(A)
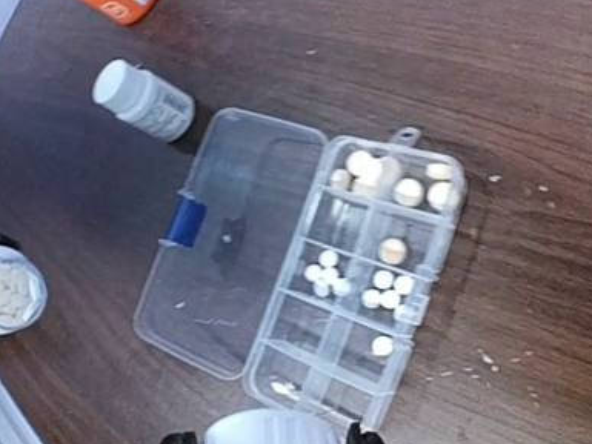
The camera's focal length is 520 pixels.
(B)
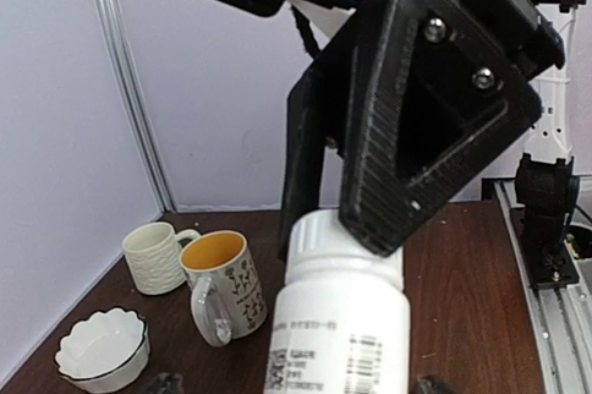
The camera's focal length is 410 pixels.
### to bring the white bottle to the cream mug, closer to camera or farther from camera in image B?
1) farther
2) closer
1)

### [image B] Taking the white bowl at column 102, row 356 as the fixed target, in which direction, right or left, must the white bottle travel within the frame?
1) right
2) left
2)

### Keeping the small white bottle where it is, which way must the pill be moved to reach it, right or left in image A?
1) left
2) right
1)

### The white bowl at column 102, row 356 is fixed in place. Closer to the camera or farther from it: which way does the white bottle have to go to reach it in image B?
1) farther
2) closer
1)

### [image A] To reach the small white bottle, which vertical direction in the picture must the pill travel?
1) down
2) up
2)

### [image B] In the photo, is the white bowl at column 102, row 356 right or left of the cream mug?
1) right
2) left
2)

